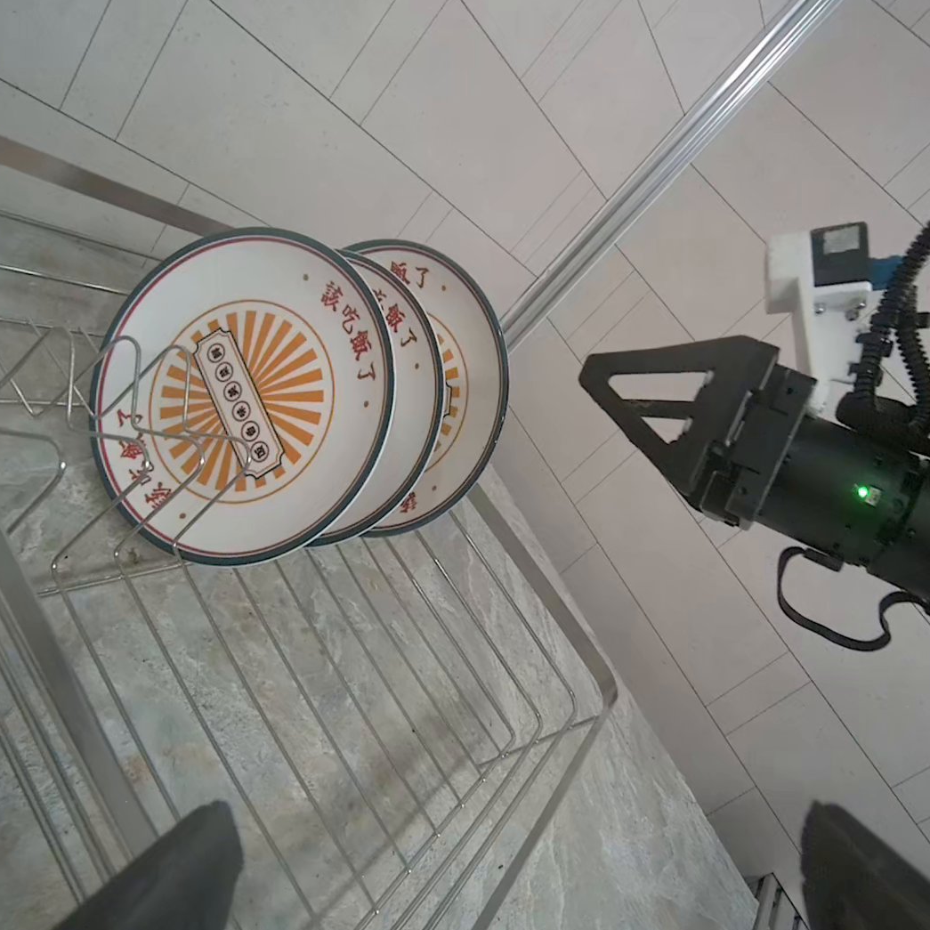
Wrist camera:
Left or right in the image: which way should the dish rack located at (376,691) be moved to line up with the gripper?
right

In the camera image, which side of the plate located at (239,390) is the hand on: right or left?
right

The plate located at (239,390) stays where it is. Does the dish rack located at (376,691) need to move up or down in the image to get there?
up

